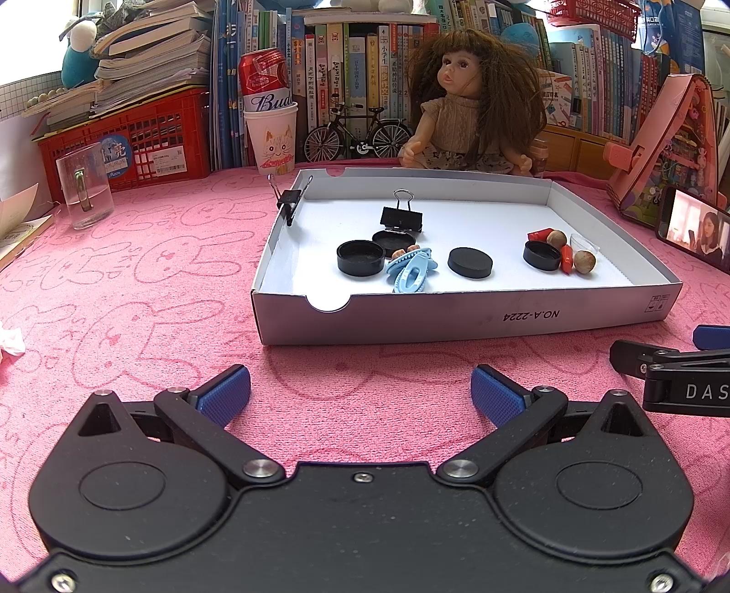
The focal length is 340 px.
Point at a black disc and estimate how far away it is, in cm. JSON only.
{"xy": [470, 262], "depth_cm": 23.6}
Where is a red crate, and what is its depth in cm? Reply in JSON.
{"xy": [128, 141], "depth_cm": 42.7}
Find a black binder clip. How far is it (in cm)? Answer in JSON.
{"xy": [402, 216], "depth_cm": 27.4}
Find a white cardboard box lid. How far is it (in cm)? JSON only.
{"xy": [456, 319], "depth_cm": 16.9}
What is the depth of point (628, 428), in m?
0.07
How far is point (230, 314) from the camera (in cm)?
19.9
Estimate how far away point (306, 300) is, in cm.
15.6
